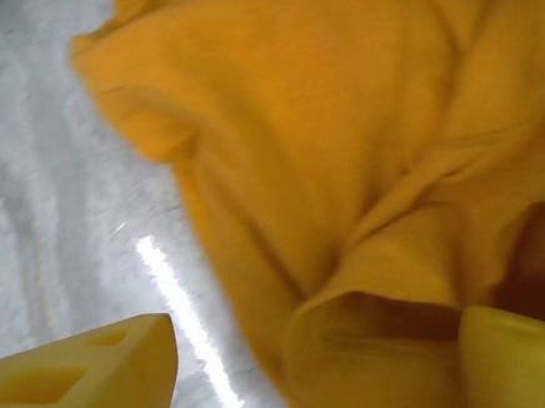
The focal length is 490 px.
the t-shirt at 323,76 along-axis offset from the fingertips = 0.041 m
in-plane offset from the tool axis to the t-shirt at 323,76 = 0.002 m right and 0.039 m up
